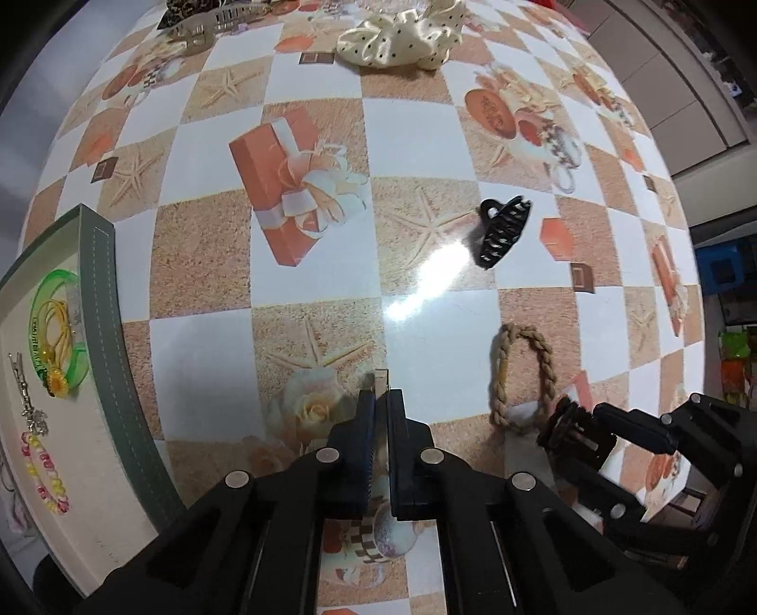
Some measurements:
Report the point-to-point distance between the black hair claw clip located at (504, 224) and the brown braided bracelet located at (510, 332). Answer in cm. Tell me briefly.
About 5.8 cm.
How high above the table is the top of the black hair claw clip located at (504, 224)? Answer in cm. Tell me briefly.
Its top is 3.5 cm up.
